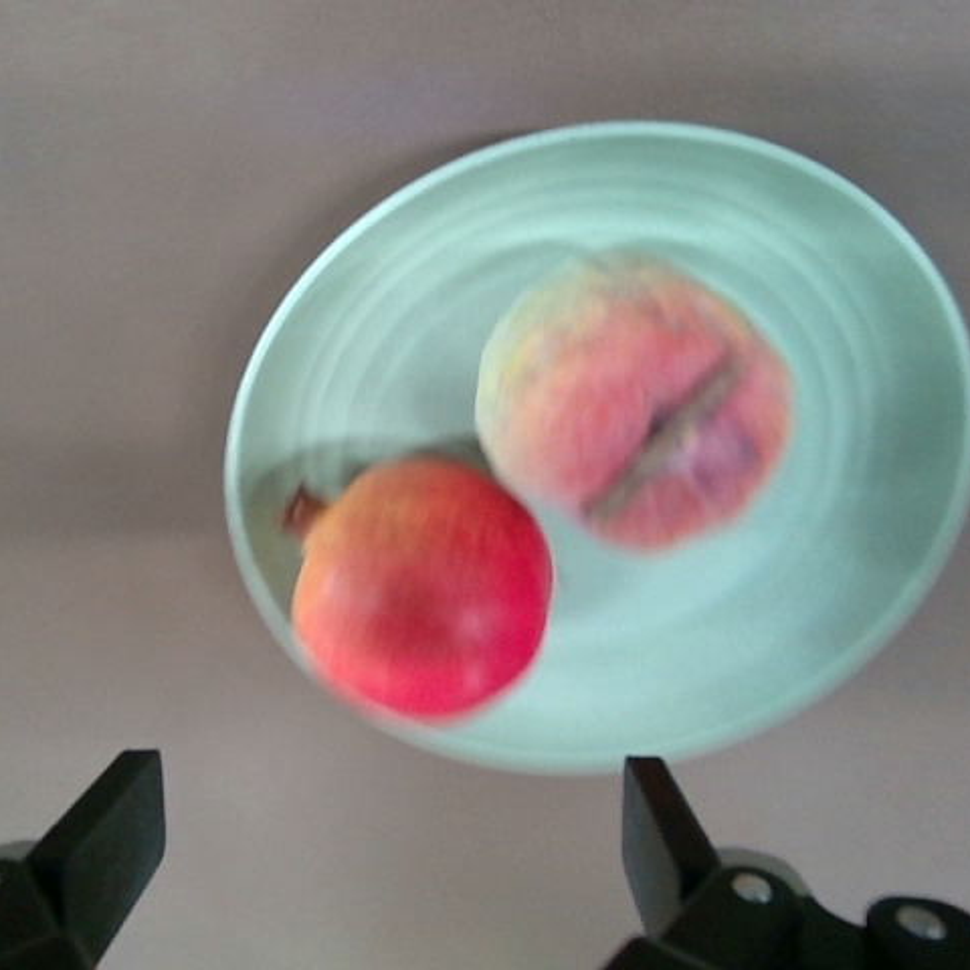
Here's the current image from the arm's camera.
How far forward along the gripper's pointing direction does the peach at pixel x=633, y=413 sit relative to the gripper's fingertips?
2.5 centimetres
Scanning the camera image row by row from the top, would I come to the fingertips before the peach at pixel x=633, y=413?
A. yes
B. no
B
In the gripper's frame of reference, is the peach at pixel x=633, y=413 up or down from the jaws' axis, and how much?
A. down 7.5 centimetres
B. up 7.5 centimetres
B
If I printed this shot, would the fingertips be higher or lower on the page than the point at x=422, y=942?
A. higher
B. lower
A
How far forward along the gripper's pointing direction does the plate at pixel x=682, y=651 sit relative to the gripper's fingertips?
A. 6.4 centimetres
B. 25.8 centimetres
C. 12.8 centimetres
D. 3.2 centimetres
C
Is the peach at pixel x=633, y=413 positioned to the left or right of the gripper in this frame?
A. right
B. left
A
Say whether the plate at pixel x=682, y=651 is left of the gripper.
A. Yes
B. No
B
